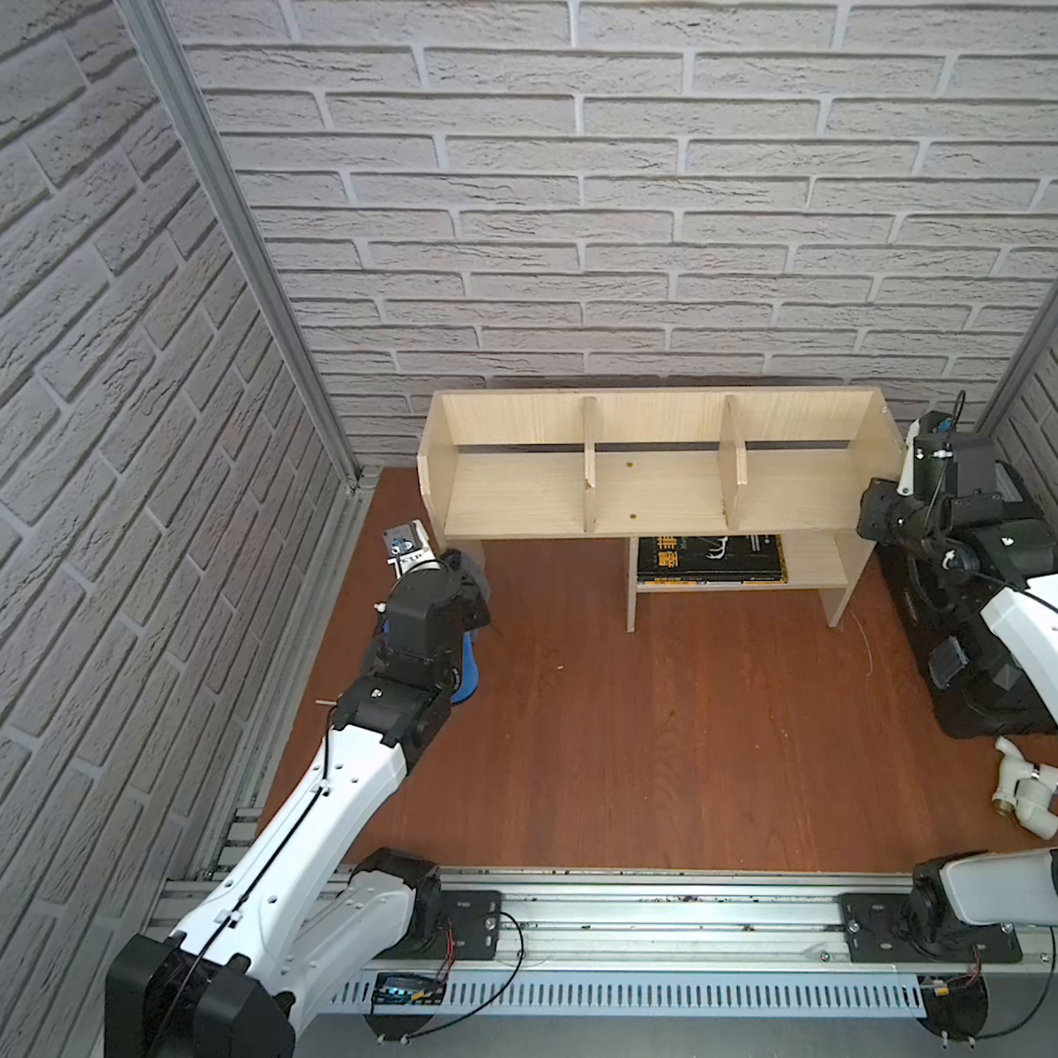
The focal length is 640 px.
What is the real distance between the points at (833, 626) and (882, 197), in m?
0.62
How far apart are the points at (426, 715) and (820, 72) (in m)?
0.84
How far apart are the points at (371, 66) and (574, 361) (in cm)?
47.0
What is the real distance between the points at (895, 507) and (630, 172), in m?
0.56
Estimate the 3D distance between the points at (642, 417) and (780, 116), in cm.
40.7
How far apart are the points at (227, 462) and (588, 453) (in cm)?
52.1
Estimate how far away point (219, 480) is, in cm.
86.6
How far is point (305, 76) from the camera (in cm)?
76.6
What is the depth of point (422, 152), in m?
0.83
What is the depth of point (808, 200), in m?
0.88
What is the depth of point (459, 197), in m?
0.87
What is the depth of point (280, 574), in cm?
103.5
